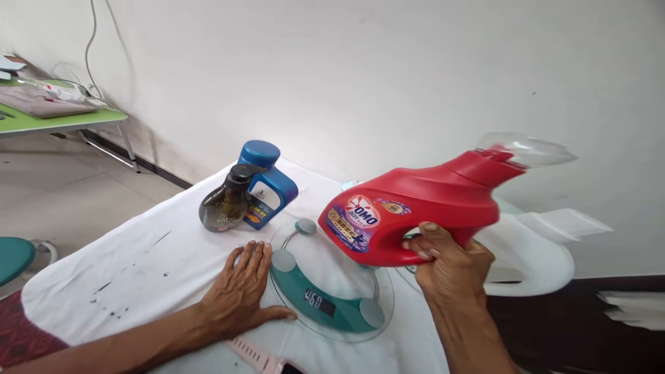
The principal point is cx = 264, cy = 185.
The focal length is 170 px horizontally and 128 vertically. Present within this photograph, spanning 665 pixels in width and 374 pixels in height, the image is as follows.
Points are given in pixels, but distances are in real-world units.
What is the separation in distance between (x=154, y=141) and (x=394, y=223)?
1181mm

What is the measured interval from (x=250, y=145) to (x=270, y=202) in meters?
0.127

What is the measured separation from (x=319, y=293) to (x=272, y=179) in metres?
0.283

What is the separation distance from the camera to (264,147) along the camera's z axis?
24.8 centimetres

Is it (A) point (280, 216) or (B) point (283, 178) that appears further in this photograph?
(A) point (280, 216)

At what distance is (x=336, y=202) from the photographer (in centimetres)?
32.3

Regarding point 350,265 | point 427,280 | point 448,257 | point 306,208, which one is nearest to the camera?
point 448,257

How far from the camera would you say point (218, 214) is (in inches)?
10.08

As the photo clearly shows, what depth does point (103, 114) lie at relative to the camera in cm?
82.8

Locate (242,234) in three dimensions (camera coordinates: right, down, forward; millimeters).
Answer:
(-47, 139, 355)

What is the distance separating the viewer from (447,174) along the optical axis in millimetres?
201

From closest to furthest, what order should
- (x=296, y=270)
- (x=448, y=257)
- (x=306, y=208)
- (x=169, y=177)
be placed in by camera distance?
(x=448, y=257) < (x=296, y=270) < (x=306, y=208) < (x=169, y=177)

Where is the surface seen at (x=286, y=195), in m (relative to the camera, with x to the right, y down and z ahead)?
(0.034, 0.021, 0.264)

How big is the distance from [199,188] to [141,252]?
19.9 centimetres

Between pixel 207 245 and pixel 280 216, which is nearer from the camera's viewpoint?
pixel 207 245

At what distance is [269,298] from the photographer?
0.283 m

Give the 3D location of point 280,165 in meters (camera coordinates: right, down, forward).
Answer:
(0.060, -0.098, 0.613)

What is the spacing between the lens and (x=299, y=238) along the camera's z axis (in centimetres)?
38.7

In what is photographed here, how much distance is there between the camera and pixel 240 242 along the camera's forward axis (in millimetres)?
341

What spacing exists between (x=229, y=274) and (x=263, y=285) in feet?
0.187

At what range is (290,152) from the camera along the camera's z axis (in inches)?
26.78

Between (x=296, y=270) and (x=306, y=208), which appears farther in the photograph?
(x=306, y=208)

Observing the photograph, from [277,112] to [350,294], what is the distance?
2.541ft
